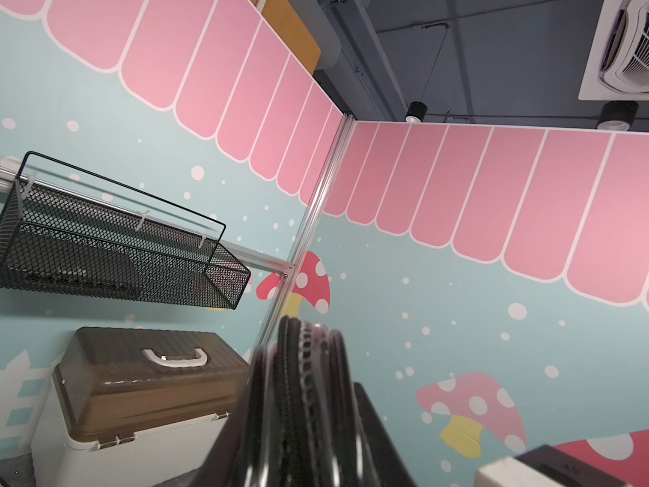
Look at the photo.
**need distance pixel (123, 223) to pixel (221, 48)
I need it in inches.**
About 16.1 inches.

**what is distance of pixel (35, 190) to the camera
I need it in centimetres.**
About 39.4 centimetres.

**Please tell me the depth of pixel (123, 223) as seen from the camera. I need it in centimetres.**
About 50.0 centimetres.

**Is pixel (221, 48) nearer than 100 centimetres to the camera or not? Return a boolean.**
True

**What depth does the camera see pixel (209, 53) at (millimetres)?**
About 590 millimetres.

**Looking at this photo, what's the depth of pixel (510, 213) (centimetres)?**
About 67.3 centimetres.

